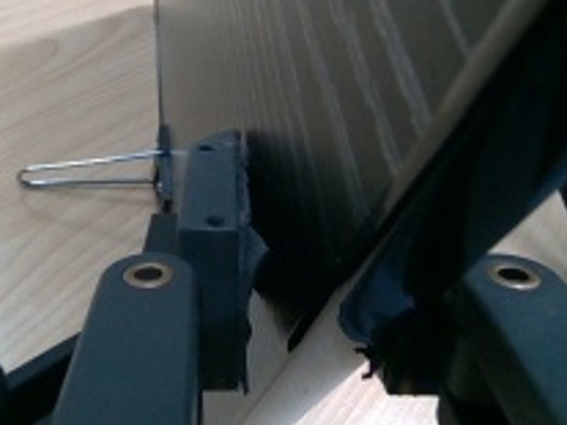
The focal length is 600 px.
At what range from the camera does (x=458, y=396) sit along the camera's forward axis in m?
0.08

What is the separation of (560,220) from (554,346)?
48.2 cm

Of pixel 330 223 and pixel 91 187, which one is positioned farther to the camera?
pixel 91 187

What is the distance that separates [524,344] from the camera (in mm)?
68

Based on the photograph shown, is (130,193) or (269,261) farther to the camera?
(130,193)

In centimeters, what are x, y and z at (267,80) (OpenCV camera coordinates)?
(-0.3, -2.3, 10.4)

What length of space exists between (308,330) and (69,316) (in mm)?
205

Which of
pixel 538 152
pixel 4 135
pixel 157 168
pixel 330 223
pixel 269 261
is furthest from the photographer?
pixel 157 168

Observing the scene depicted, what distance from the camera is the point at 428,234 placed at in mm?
65

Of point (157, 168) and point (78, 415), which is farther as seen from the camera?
point (157, 168)

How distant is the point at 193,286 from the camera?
75 millimetres

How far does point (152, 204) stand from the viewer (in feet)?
1.02

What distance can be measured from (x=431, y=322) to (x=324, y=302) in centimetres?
1.6

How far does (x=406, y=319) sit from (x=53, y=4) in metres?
0.34

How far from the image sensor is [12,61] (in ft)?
1.01

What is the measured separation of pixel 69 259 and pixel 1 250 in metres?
0.03

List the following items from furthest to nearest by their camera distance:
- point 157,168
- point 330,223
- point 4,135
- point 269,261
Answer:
point 157,168 > point 4,135 > point 269,261 > point 330,223

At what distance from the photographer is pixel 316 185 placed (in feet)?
0.26

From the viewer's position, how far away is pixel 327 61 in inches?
2.99

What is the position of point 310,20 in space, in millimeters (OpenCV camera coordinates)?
(4, -27, 81)

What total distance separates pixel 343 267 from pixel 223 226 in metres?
0.02

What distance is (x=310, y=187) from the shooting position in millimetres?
81

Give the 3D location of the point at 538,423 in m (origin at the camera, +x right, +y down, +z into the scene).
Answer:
(0.024, 0.020, 0.061)
